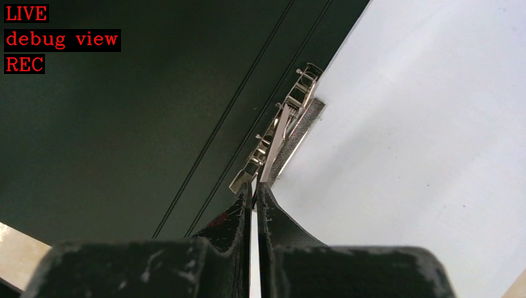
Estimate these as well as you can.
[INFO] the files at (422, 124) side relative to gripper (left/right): right
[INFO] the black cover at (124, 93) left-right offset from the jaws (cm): left 8.5
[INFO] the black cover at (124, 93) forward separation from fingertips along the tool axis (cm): 5.9
